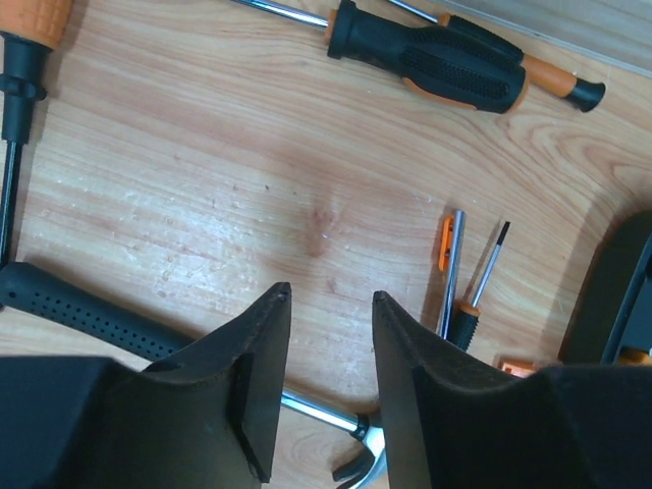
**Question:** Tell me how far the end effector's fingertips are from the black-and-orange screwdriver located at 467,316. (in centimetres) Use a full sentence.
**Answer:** The black-and-orange screwdriver located at 467,316 is located 9.8 centimeters from the end effector's fingertips.

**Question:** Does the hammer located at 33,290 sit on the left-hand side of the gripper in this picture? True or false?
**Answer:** True

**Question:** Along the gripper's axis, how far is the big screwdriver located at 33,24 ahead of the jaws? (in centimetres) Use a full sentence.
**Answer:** In the gripper's forward direction, the gap from the tips to the big screwdriver located at 33,24 measures 8.3 centimeters.

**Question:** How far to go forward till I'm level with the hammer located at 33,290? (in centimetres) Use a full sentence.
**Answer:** Counting only the direction the gripper points, the hammer located at 33,290 is ahead of the jaw tips by 1.2 centimeters.

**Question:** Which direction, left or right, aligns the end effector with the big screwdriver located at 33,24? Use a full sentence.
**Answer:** Relative to the end effector, the big screwdriver located at 33,24 falls on the left.

